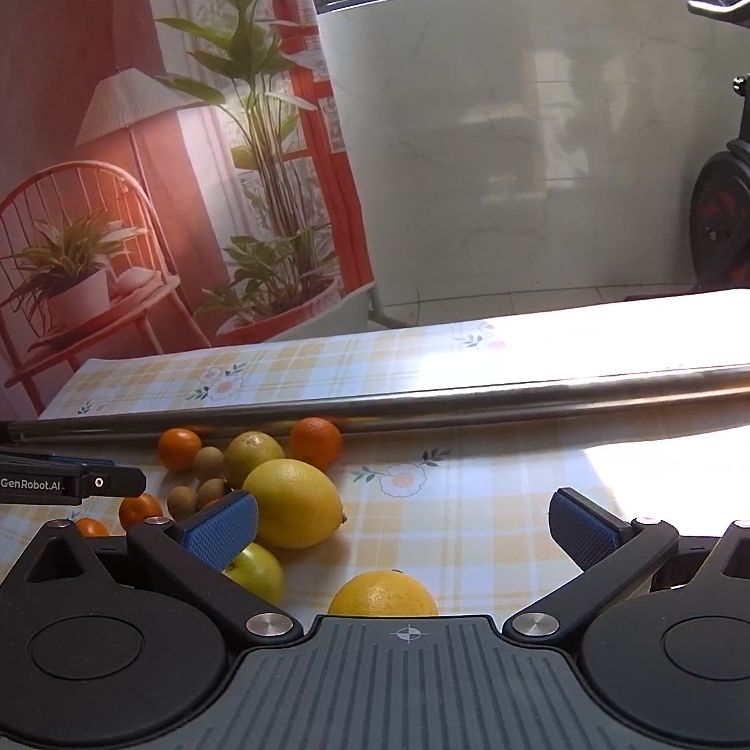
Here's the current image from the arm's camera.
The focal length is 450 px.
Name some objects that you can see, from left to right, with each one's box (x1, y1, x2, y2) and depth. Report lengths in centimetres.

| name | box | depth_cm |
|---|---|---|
| small brown longan | [166, 485, 197, 522] | 28.8 |
| small brown longan | [196, 478, 228, 510] | 29.1 |
| yellow round fruit | [223, 431, 285, 489] | 29.1 |
| green apple | [223, 542, 285, 606] | 21.9 |
| yellow round fruit | [243, 459, 344, 548] | 24.6 |
| yellow round fruit | [327, 570, 438, 617] | 18.7 |

